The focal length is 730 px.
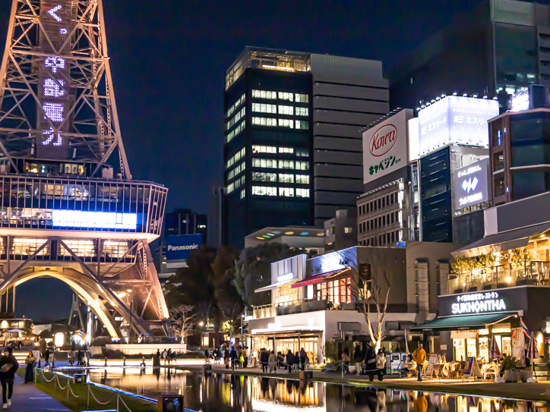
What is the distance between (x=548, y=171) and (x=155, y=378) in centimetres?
3220

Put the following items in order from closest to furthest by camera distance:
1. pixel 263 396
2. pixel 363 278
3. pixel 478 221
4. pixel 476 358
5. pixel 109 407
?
pixel 109 407, pixel 263 396, pixel 476 358, pixel 363 278, pixel 478 221

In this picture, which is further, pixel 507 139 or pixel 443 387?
pixel 507 139

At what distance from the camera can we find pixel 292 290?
233 ft

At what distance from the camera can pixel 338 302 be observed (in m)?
57.5

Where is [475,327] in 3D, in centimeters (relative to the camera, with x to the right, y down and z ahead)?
(1021, 620, 3723)

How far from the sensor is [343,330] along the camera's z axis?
5331 cm

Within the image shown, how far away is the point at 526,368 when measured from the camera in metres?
32.9

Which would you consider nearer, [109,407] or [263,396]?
[109,407]

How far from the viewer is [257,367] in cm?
5839

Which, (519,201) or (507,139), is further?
(507,139)

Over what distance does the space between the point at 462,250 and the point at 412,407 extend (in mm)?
24444

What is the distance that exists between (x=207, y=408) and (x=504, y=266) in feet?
72.7

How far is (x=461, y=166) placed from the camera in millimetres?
77818

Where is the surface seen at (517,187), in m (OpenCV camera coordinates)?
(18.16, -1.41, 54.84)

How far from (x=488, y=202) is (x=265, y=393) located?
35473 mm

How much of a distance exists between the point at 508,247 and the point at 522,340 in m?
7.24

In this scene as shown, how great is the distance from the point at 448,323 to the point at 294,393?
13597 mm

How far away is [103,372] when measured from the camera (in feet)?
171

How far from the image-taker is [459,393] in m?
26.6

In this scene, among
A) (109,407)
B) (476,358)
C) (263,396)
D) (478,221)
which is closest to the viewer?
(109,407)

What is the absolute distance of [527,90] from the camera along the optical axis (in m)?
57.7

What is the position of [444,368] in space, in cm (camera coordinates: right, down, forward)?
(837, 802, 3594)
